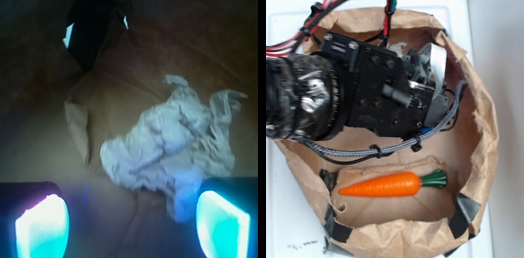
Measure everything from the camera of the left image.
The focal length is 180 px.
In this photo, does the white paper at pixel x=169, y=153 lie less than 5 centimeters from the point the shot was taken from? Write 1 for yes and 0 for no.
Answer:
0
From the camera, how far is point x=89, y=122, in cm? Reply in plain English.
Answer:
About 9.4 centimeters.
Next, the distance between the white paper at pixel x=169, y=153 and point x=88, y=158. I need it in cm. Reply in plain English.
Answer:
About 4.3 centimeters, straight-line.
what is distance of point x=124, y=194 to the camera
I need it in cm. Reply in plain English.
Answer:
I'd estimate 8.8 centimeters.
